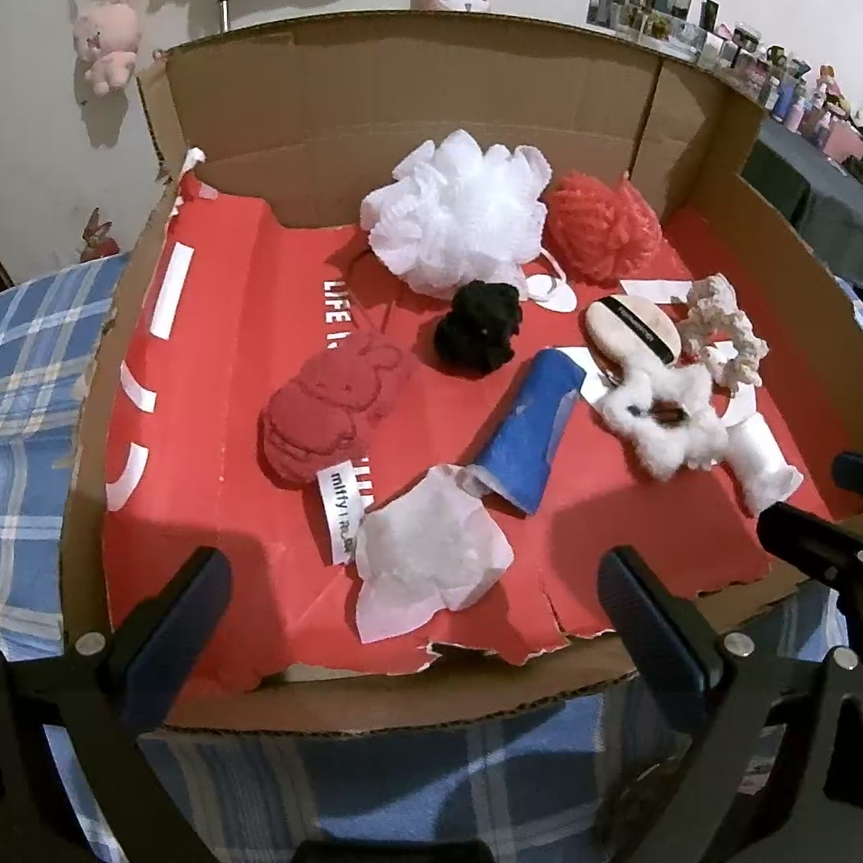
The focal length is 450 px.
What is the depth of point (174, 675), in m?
0.071
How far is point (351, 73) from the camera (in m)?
0.180
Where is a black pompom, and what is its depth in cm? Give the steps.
Pixel: (479, 327)
Edge pixels: (441, 317), (516, 335)
Size in the image = sqrt((516 - 441)**2 + (335 - 317)**2) = 77 px
Physical size ~ 3.3 cm
Depth = focal length * physical size / size in the image = 450 * 3.3 / 77 = 19.3 cm
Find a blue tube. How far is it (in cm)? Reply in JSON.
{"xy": [528, 427], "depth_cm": 16.8}
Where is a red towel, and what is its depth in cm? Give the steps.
Pixel: (317, 413)
Edge pixels: (289, 379), (373, 432)
Size in the image = sqrt((373 - 289)**2 + (432 - 379)**2) = 99 px
Physical size ~ 3.8 cm
Depth = focal length * physical size / size in the image = 450 * 3.8 / 99 = 17.3 cm
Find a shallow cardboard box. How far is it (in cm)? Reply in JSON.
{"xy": [339, 107], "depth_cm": 19.6}
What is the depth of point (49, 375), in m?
0.201
